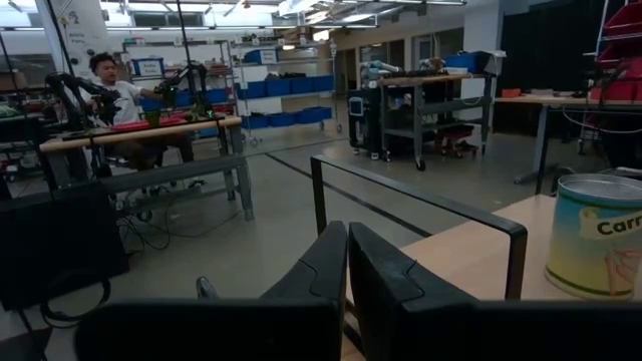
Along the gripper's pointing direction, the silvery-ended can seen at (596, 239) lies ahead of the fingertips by 0.138 m.
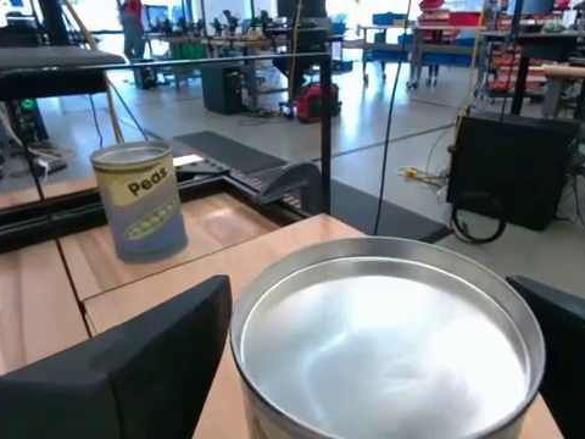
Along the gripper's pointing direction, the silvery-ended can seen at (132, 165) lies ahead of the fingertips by 0.232 m.
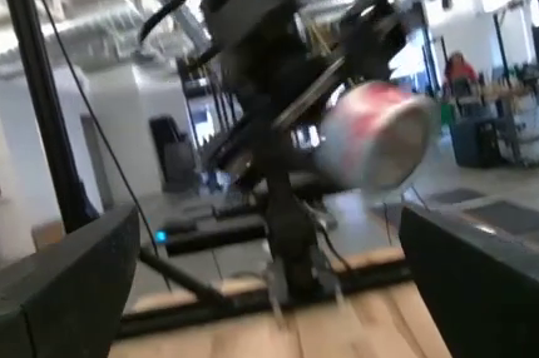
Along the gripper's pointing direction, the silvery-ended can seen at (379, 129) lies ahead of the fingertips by 0.124 m.
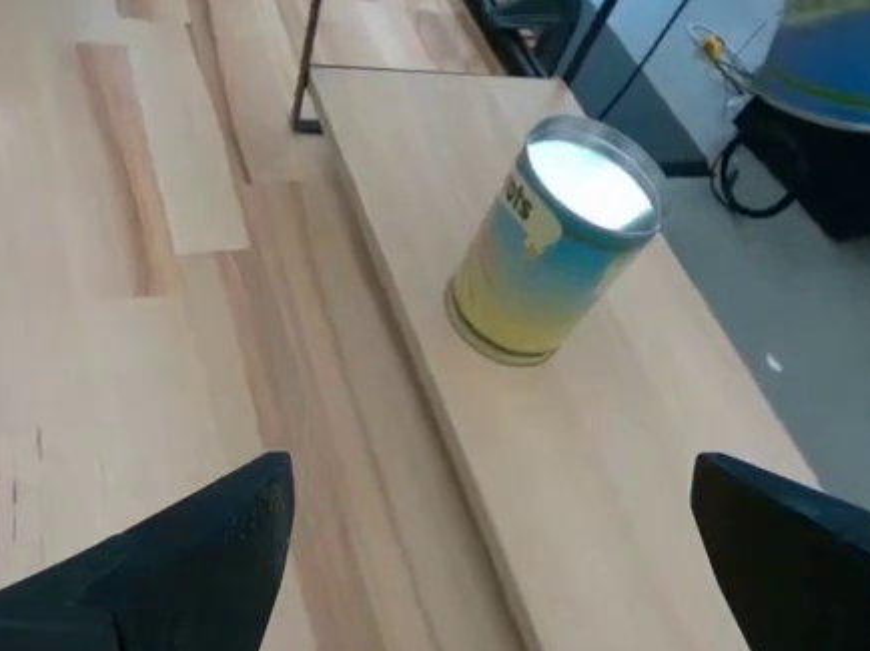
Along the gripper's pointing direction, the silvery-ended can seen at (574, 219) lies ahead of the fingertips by 0.160 m.
